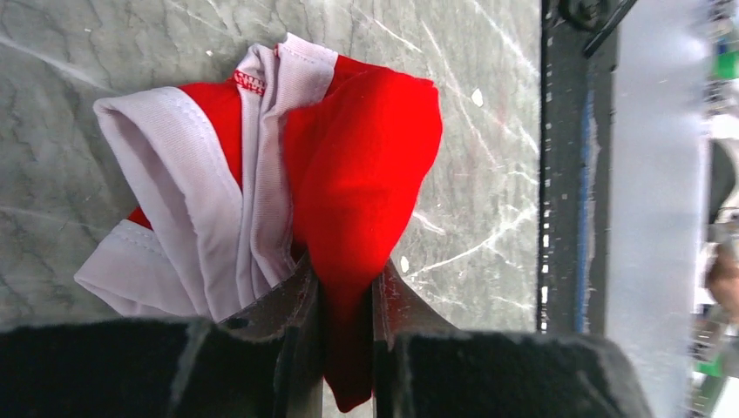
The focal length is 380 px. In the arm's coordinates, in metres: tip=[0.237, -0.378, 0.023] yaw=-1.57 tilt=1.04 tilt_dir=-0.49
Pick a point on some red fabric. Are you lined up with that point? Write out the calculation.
Red fabric: at (362, 138)
Spot straight below the gripper: (333, 251)
Offset right in the image ≈ -0.025 m (measured parallel to the ground, though from here the point appears right of the landing spot)
Offset up in the image ≈ 0.038 m
Image right, in the arm's axes = (cos(yaw), sin(yaw)) = (cos(-1.57), sin(-1.57)) = (0.001, -1.000)
Image up, in the arm's axes = (-sin(yaw), cos(yaw)) = (1.000, 0.001)
Move = offset right · image right + offset up · image up = -0.025 · (0.001, -1.000) + 0.038 · (1.000, 0.001) = (0.038, 0.025) m
New position = tip + move = (0.237, -0.378) + (0.038, 0.025) = (0.275, -0.353) m
Distance to move = √(0.038² + 0.025²) = 0.045 m
Lined up (within 0.02 m)? 0.045 ≥ 0.02, so no
